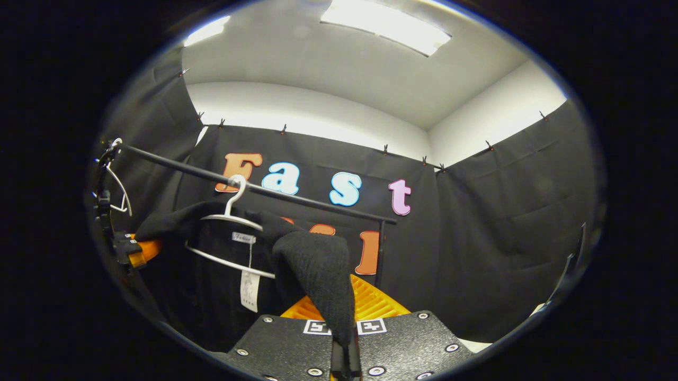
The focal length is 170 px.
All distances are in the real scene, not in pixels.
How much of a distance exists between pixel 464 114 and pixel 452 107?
25.5 cm

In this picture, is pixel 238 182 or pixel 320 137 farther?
pixel 320 137

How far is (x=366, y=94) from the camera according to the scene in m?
2.145

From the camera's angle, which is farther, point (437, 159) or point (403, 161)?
point (437, 159)

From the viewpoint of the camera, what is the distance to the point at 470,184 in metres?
1.041

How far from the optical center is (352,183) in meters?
1.126

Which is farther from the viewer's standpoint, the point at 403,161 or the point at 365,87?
the point at 365,87

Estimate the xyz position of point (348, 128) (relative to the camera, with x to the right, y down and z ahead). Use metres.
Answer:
(0.105, -0.968, 2.041)

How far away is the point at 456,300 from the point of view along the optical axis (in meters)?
0.693

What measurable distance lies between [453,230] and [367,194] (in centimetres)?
72.9

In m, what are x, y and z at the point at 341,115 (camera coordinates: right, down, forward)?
(0.023, -1.235, 2.098)

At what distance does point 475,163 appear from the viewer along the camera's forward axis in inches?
41.63

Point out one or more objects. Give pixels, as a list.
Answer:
- garment [318, 270]

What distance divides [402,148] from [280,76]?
2096 mm

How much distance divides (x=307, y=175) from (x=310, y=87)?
1.851m

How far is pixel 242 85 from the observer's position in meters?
1.555

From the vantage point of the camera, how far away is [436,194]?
4.056 ft

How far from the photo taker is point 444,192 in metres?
1.244
